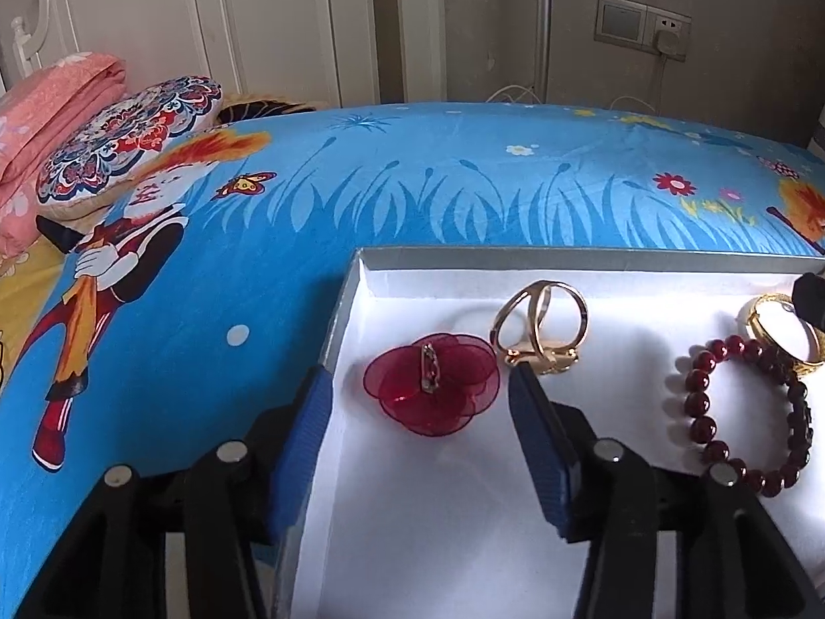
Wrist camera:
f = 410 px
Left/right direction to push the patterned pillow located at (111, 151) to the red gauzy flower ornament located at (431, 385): right.
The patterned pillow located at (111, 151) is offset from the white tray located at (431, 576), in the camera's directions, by 44 cm to the left, 27 cm up and 32 cm forward.
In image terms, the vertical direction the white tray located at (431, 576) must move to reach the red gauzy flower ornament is up.
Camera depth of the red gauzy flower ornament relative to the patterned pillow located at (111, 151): closer.
